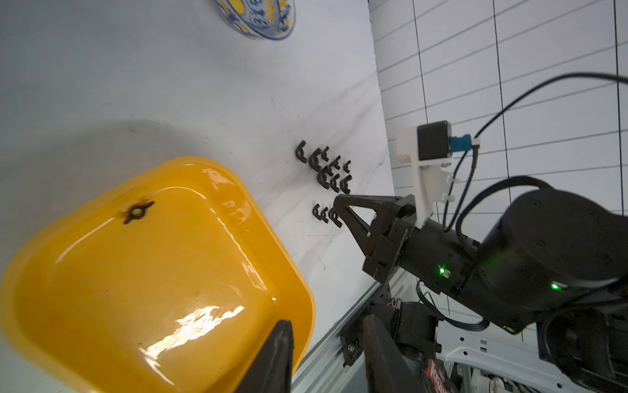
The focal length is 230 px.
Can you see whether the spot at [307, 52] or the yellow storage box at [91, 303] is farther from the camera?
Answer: spot at [307, 52]
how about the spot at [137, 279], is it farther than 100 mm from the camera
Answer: yes
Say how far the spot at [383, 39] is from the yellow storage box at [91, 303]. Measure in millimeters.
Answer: 731
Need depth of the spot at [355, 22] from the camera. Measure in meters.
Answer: 0.550
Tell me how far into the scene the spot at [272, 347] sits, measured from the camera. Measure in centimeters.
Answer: 7.3
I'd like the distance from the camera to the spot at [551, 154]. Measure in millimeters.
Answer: 449
